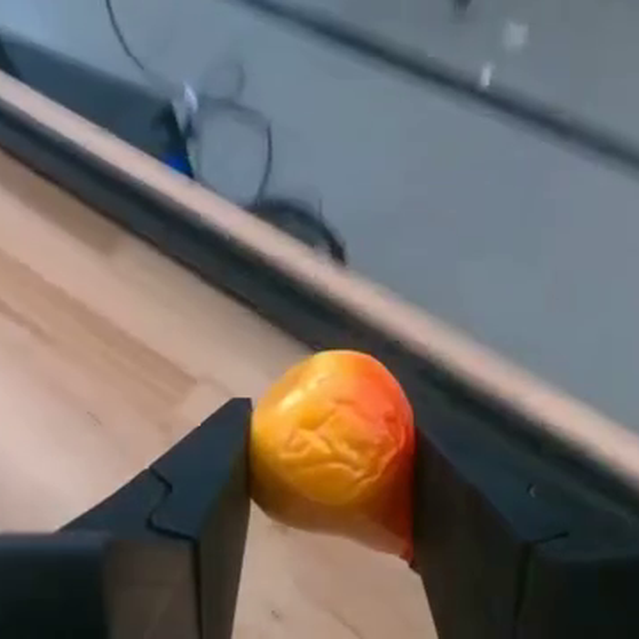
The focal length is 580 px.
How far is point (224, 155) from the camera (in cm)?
142.5
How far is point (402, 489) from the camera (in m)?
0.091
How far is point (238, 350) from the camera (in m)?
0.249
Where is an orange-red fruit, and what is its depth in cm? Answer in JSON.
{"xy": [332, 441], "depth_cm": 8.9}
